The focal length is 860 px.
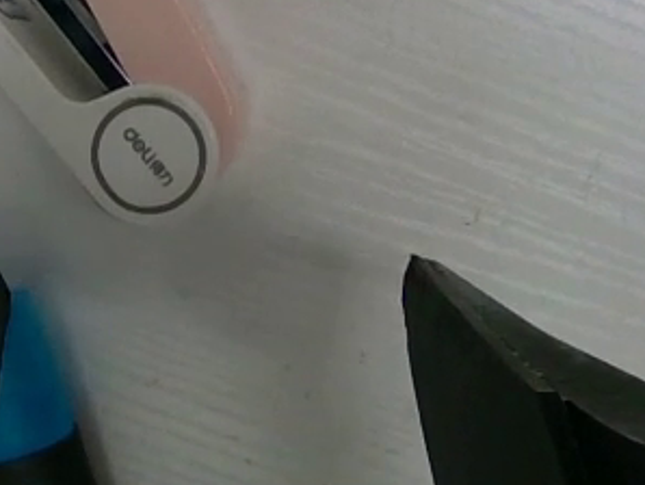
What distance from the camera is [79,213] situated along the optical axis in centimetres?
18.0

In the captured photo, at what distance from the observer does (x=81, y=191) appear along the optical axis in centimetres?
17.9

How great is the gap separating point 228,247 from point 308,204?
19mm

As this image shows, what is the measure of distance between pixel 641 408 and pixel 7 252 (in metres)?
0.138

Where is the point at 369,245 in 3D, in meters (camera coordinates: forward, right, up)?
(0.182, 0.009, 0.000)

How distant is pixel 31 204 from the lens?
180 mm

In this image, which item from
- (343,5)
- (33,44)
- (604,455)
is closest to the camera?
(604,455)

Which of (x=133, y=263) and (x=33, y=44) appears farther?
(x=133, y=263)

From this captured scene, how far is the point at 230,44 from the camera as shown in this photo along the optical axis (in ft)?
0.565

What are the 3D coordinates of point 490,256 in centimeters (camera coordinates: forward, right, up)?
(18.3, 3.4, -0.3)

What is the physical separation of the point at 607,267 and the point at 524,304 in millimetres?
18

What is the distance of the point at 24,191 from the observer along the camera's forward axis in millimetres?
179

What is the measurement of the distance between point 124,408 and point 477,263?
83mm

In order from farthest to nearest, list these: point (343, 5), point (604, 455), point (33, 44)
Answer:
point (343, 5)
point (33, 44)
point (604, 455)

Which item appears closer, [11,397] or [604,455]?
[604,455]

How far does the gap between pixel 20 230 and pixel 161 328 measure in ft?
0.122

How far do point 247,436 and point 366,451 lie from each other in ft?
0.086

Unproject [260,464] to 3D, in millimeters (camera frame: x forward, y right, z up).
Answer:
(193, -14, -49)

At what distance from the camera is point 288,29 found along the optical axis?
172 millimetres

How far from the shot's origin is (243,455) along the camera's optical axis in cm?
19.3

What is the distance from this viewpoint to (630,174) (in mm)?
179

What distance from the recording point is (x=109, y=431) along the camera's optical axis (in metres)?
0.192

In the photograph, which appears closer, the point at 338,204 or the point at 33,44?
the point at 33,44
